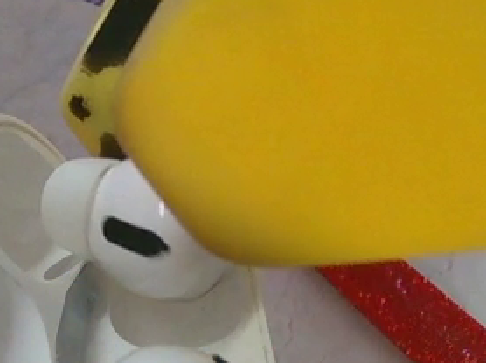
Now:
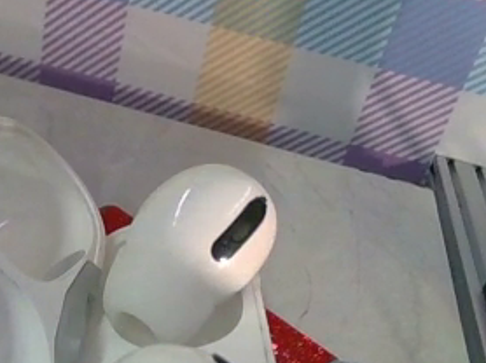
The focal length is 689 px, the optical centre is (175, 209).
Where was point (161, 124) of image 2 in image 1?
hidden
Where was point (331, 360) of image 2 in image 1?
out of view
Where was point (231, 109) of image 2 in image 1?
hidden
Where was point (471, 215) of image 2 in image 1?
out of view
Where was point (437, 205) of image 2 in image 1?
out of view
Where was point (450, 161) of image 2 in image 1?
out of view
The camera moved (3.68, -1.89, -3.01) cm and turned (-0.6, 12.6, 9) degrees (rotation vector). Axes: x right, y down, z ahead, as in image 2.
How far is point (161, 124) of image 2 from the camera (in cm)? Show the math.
Same point in image 1: hidden, so can't triangulate
Estimated depth ≈ 66.7 cm
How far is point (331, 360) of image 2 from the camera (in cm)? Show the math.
Same point in image 1: out of view, so can't triangulate
Estimated depth ≈ 38.2 cm
